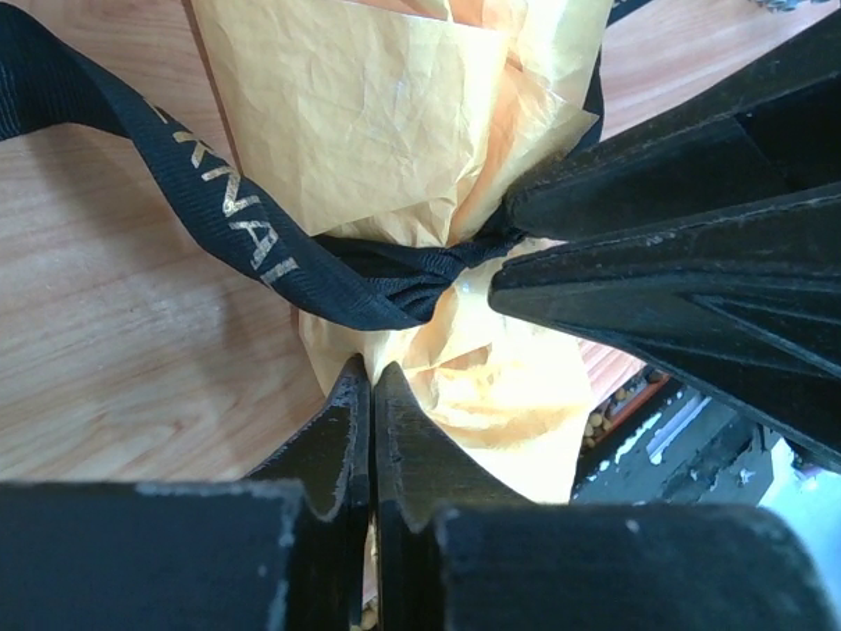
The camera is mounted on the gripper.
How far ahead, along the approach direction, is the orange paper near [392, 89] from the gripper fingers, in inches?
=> Approximately 0.8 inches.
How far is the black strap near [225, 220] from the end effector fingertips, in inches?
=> Something like 2.4 inches.
